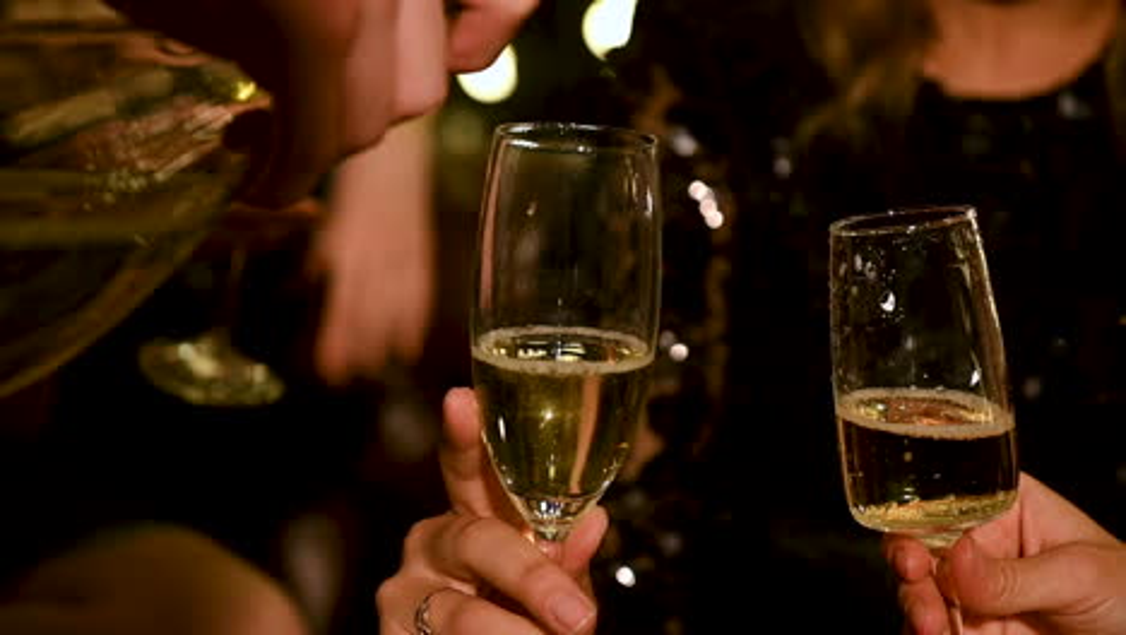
Question: how long is the champagne glass rim at (571, 135)
[A] 9.4 cm
[B] 5.1 cm
Answer: B

Question: the champagne flute at (566, 311) broader than 3 cm
[A] No
[B] Yes
Answer: B

Question: Quick check: how far is the champagne flute at (566, 311) from the champagne glass rim at (571, 135)?
[A] 5.7 cm
[B] 2.9 cm
Answer: A

